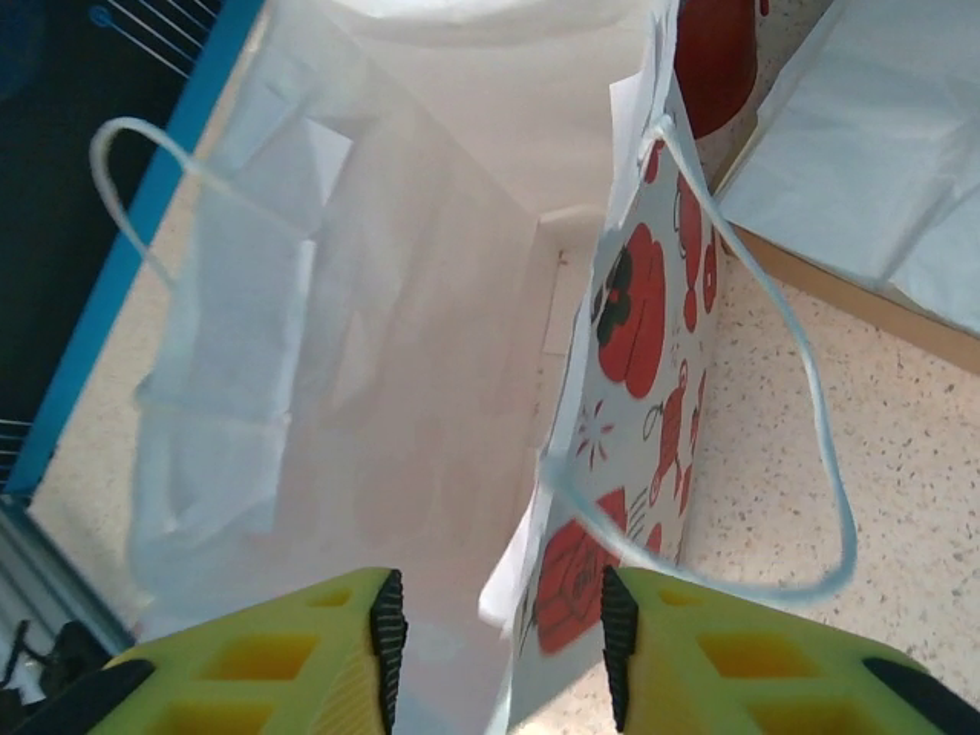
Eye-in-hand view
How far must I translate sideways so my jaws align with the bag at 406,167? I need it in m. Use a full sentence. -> The horizontal offset in the image from the tool tip to the bag at 406,167 is 0.039 m to the left.
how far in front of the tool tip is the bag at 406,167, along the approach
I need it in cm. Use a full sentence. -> In the pointing direction, the distance still to close between the jaws and the bag at 406,167 is 20.0 cm.
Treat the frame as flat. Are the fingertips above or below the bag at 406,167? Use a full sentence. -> The fingertips appear below the bag at 406,167 in the frame.
